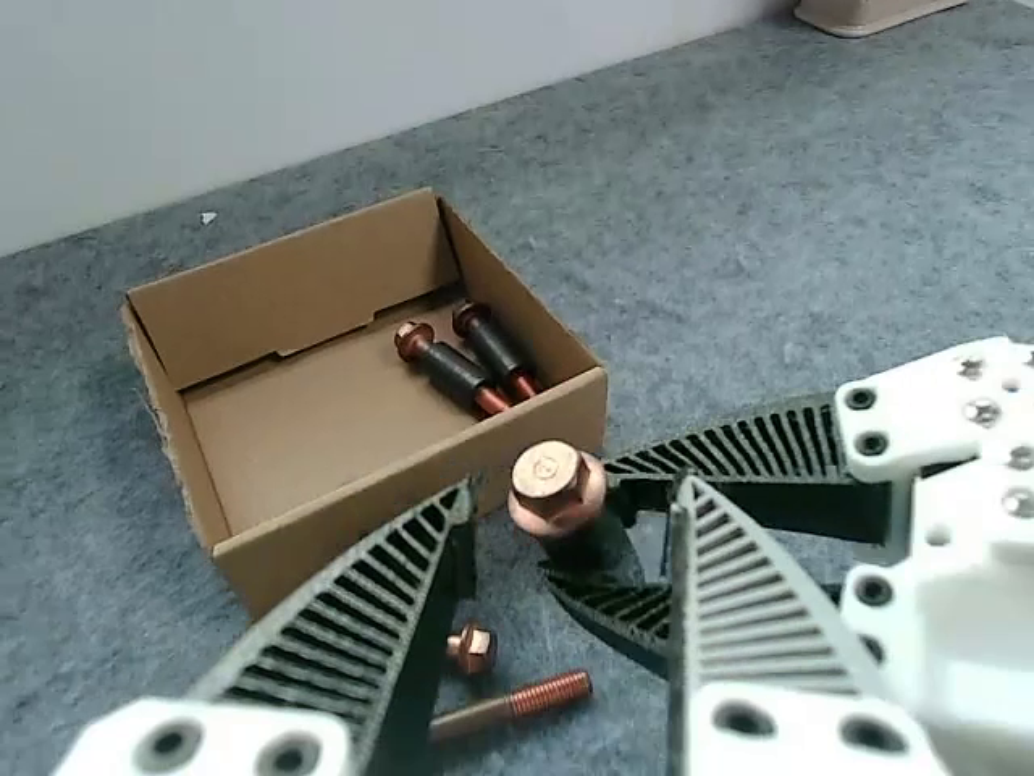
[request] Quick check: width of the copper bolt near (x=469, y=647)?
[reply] My estimate is 0.015 m.
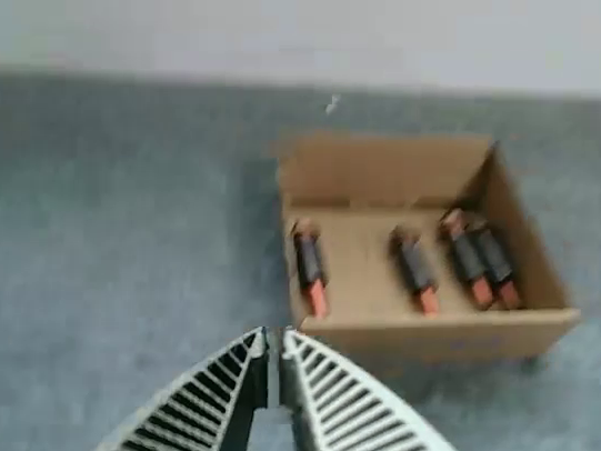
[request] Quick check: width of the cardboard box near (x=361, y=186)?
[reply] My estimate is 0.156 m.
